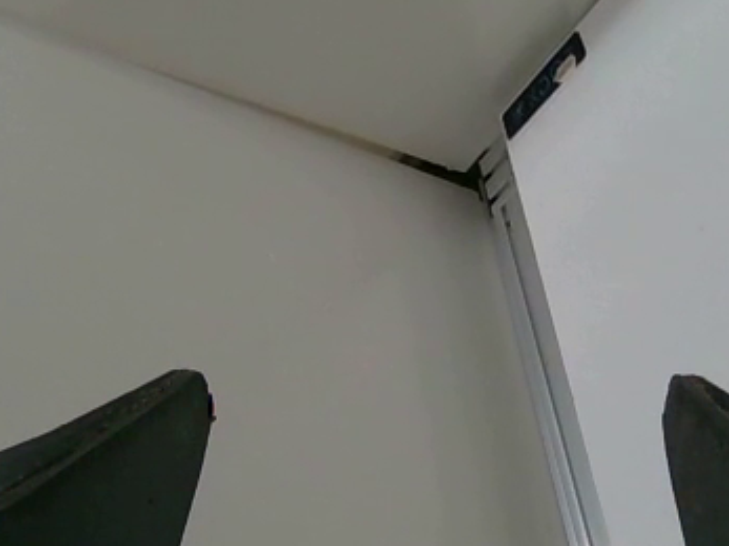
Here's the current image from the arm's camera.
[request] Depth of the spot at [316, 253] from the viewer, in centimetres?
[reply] 67.3 centimetres
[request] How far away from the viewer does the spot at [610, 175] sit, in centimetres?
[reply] 61.0 centimetres
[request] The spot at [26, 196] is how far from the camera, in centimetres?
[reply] 56.4 centimetres
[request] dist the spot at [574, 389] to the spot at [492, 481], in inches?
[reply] 3.9 inches
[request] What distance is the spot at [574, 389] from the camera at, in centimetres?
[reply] 59.9 centimetres
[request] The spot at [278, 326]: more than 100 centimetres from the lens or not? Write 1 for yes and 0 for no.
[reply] 0
